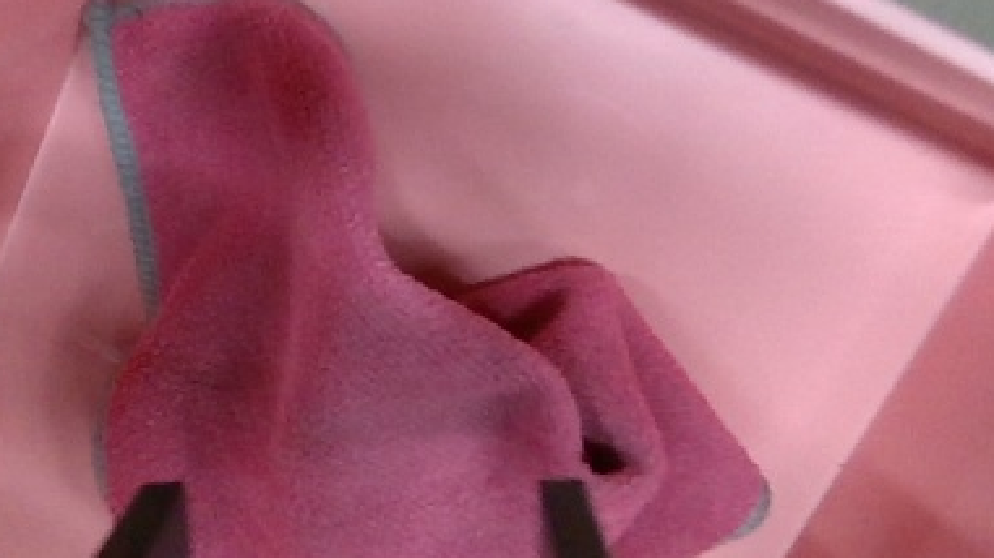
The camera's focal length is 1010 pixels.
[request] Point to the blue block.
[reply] No blue block in view, so I can't say.
